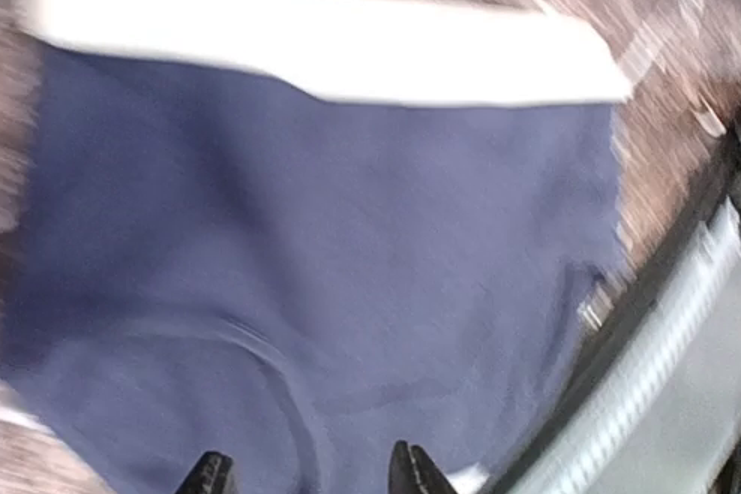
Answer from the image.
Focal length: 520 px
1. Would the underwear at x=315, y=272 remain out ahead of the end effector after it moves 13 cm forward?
No
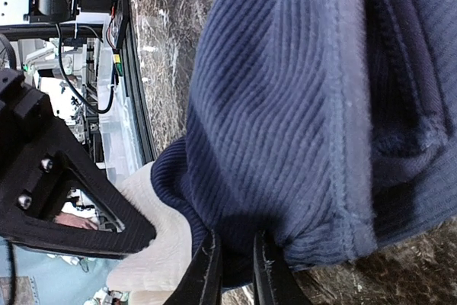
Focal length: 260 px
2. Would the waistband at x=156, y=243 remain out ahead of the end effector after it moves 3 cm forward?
No
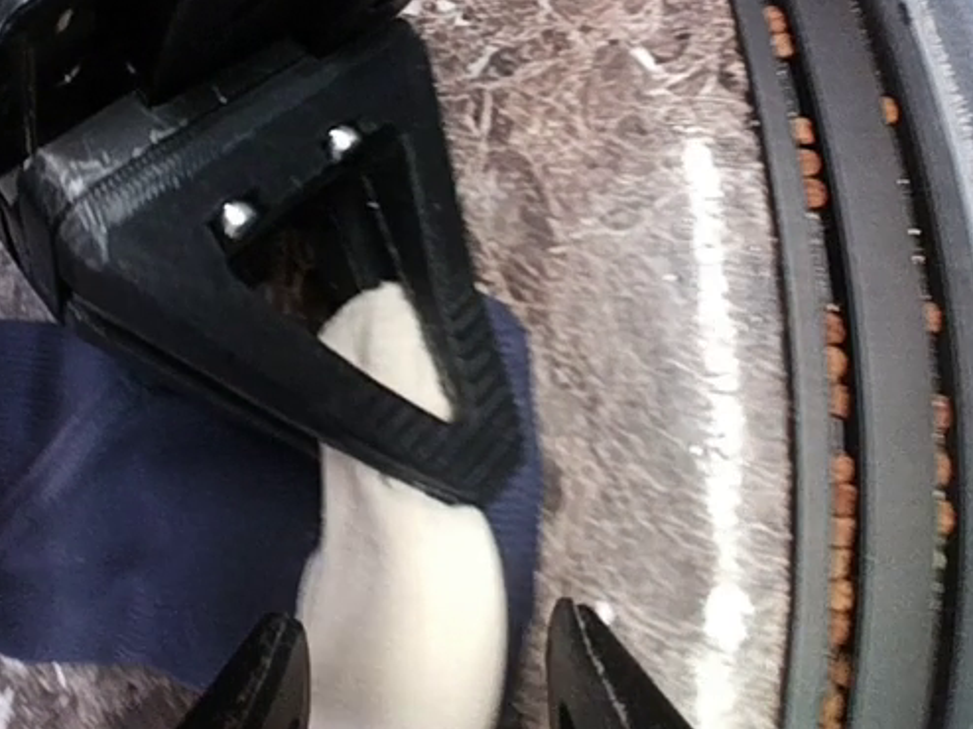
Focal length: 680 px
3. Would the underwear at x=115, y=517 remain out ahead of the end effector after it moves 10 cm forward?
No
